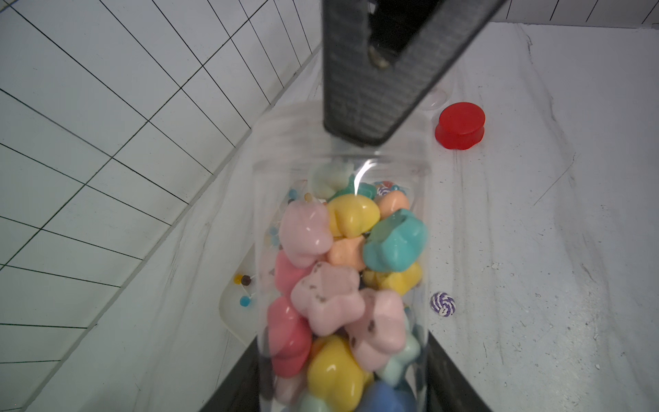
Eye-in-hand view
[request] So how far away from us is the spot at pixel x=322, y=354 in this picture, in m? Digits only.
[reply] 0.061
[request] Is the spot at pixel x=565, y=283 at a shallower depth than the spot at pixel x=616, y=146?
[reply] Yes.
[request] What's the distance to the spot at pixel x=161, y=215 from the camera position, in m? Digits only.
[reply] 0.457
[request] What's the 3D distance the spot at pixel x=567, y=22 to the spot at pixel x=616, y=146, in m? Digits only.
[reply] 0.343
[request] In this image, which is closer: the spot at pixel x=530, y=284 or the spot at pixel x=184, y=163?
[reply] spot at pixel x=530, y=284
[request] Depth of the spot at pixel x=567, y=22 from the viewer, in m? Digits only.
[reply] 0.476
